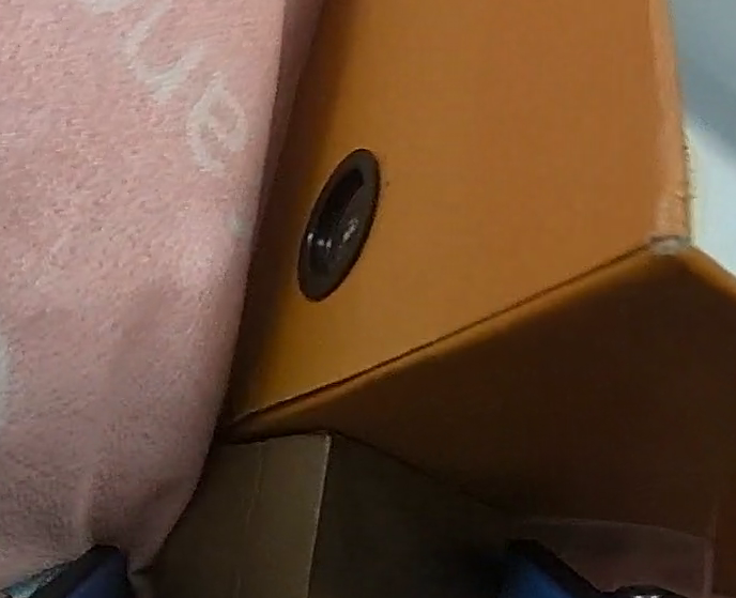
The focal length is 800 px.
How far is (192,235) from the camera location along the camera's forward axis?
0.372ft

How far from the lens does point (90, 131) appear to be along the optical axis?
99 millimetres

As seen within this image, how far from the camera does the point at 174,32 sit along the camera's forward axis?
0.117m

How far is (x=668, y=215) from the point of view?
0.071m

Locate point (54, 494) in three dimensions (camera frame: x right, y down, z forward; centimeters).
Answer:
(-3.9, 2.4, 9.2)

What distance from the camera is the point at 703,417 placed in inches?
3.87

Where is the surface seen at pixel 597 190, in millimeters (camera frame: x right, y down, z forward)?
(24, -11, 80)

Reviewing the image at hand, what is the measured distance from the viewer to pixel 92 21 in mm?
102

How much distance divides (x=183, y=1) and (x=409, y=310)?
0.203 ft

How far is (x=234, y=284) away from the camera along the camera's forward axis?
124mm

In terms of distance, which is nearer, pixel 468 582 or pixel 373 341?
pixel 373 341

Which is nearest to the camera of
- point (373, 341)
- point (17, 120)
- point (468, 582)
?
point (17, 120)

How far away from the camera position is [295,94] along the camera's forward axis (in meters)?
0.183

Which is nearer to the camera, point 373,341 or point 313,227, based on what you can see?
point 373,341

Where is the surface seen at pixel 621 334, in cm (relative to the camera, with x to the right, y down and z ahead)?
(2.8, 0.4, 8.4)

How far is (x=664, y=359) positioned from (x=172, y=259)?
6.6 centimetres

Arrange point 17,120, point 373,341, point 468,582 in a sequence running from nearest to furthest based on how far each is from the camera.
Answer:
point 17,120
point 373,341
point 468,582

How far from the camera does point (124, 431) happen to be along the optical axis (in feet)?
0.332

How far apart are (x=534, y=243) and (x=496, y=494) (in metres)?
0.066

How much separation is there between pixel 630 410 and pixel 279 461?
59 millimetres

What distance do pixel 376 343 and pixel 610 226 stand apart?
4.2 centimetres

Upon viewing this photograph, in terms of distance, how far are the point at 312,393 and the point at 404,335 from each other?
0.023 m

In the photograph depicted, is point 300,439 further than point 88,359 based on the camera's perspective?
Yes
